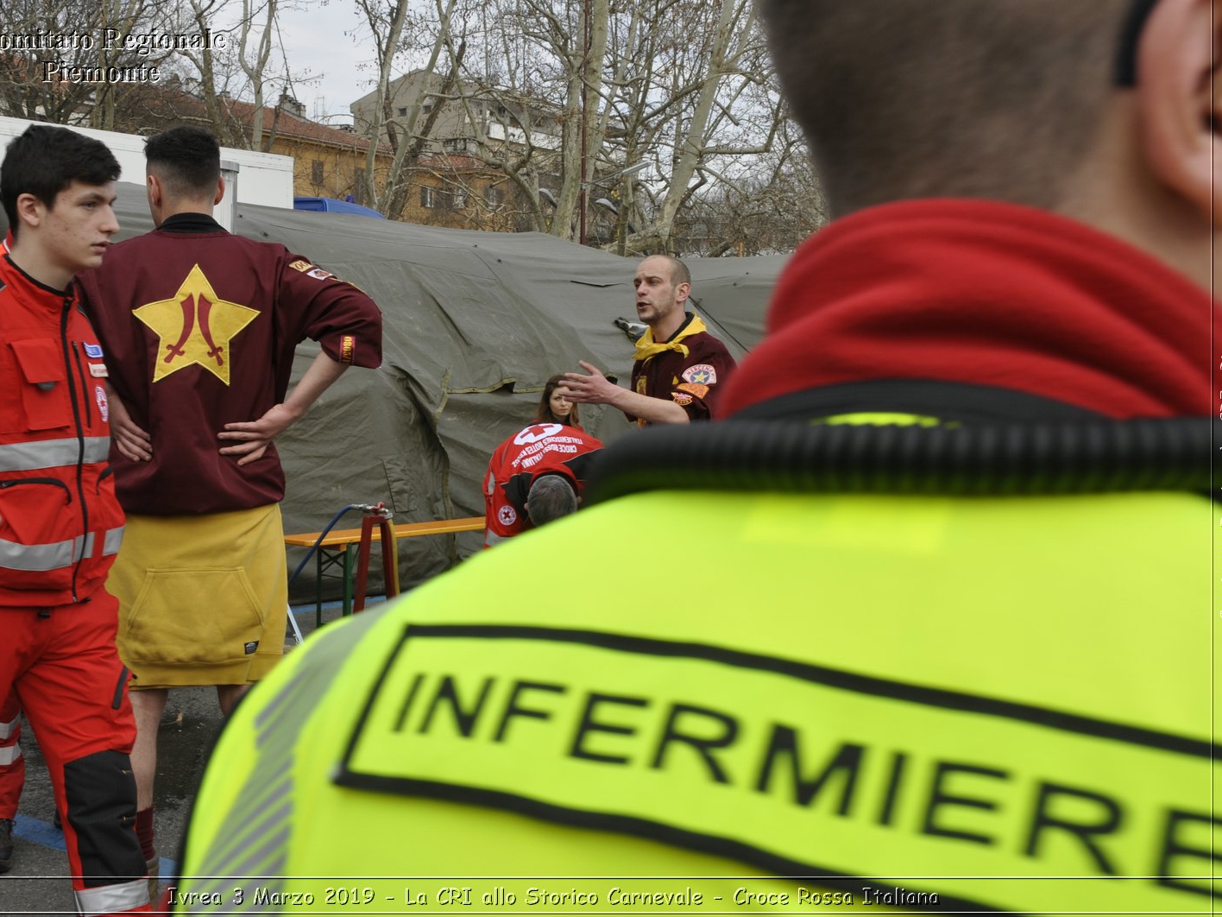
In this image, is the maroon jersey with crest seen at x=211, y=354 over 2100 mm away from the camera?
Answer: Yep
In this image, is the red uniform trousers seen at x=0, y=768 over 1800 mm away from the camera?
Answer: Yep
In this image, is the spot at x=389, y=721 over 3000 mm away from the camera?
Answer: Nope
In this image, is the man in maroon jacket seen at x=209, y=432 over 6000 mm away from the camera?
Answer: Nope
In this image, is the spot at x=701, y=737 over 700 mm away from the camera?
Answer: Yep
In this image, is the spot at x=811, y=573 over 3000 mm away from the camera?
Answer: Nope
